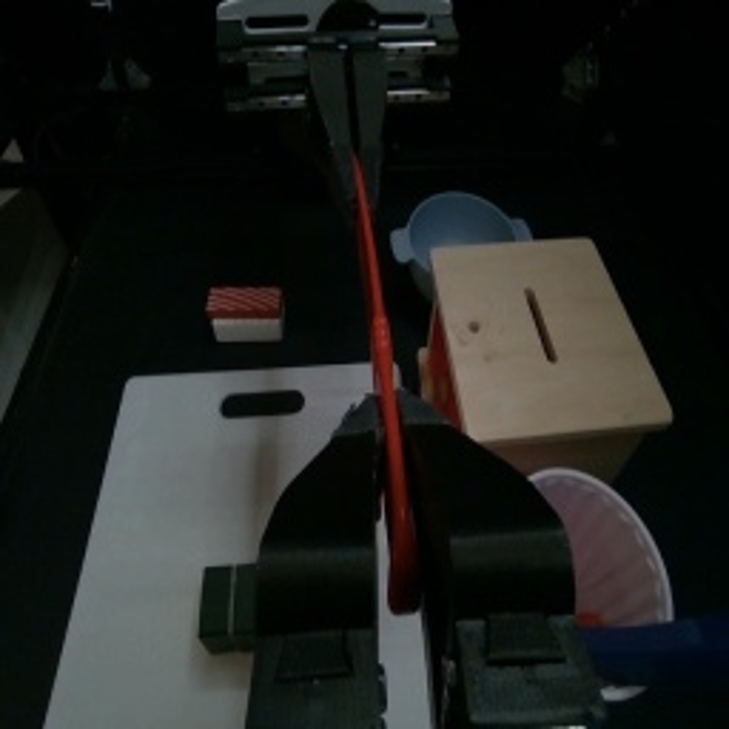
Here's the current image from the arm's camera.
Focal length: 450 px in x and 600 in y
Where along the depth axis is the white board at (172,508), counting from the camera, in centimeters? 37.3 centimeters
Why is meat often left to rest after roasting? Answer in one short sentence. Resting helps the meat keep its juices when it is cut.
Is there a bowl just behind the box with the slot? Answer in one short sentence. Yes, there is a bowl partly hidden behind the box.
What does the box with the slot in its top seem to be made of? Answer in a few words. Light-coloured wood
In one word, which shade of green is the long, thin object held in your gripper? Red
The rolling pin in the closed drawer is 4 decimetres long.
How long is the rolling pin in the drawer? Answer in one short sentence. The rolling pin is 4 decimetres long.
